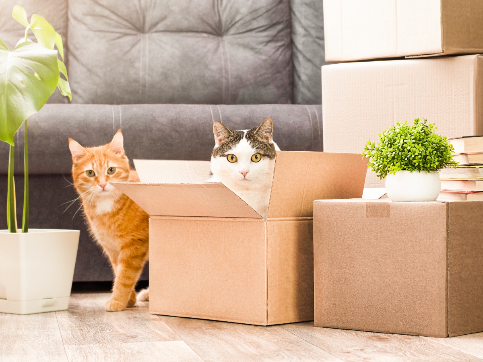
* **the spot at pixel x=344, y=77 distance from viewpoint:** 1.50 m
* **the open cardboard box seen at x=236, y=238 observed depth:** 1.28 m
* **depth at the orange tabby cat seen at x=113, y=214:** 1.51 m
